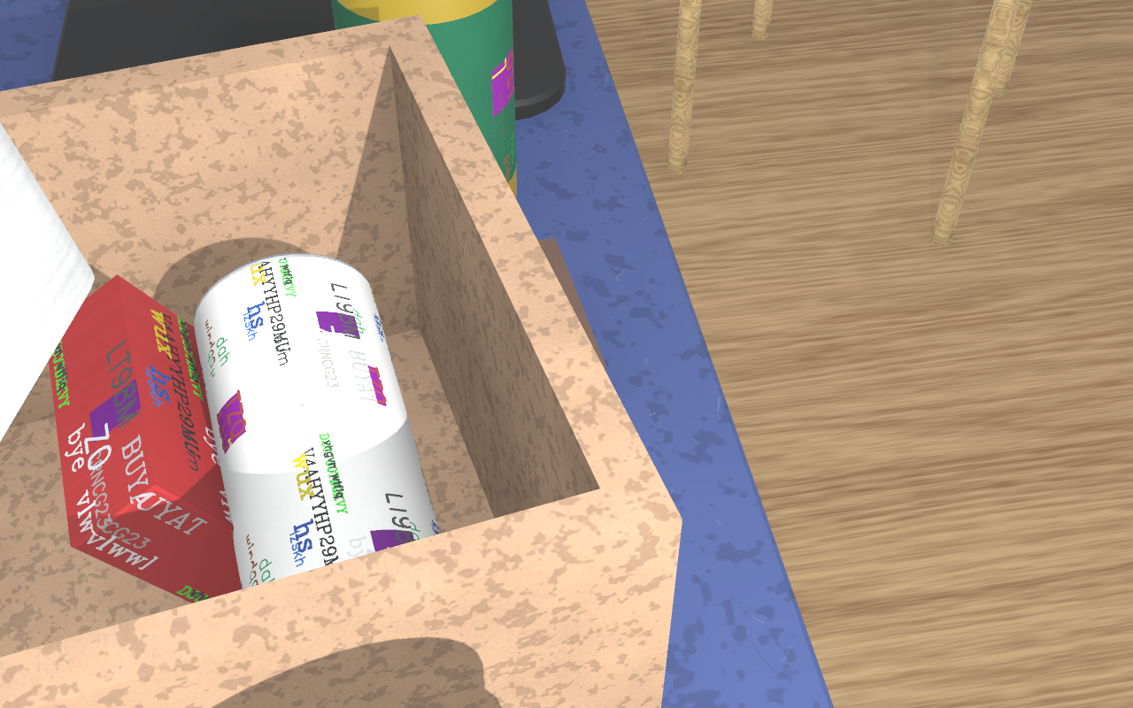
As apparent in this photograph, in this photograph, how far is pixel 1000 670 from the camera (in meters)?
1.32

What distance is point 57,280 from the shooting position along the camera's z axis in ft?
1.00

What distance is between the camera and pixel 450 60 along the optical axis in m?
0.45

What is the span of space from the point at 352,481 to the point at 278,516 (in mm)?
20

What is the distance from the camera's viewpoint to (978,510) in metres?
1.46

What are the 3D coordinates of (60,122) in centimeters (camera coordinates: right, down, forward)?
(-14.1, -6.4, 36.7)

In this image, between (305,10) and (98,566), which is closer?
(98,566)

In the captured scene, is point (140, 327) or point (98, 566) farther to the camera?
point (98, 566)

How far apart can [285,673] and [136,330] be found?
14.4cm

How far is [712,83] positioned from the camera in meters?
2.03

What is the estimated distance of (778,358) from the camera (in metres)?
1.62

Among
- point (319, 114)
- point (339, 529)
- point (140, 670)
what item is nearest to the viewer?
point (140, 670)

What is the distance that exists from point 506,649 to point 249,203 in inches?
7.46

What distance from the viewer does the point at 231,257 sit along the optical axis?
1.374 feet

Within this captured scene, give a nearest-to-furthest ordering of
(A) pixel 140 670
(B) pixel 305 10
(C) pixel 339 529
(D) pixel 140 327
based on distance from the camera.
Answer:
1. (A) pixel 140 670
2. (C) pixel 339 529
3. (D) pixel 140 327
4. (B) pixel 305 10

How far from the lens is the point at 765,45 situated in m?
2.11

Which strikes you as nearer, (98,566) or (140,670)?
(140,670)

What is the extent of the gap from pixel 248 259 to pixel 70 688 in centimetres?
20.5

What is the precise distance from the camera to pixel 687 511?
41.7 cm

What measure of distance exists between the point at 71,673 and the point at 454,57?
0.875 feet

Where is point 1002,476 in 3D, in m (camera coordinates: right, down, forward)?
(0.495, 0.139, 1.497)

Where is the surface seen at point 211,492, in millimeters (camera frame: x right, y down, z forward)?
(-93, 36, 345)

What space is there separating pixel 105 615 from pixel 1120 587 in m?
1.25
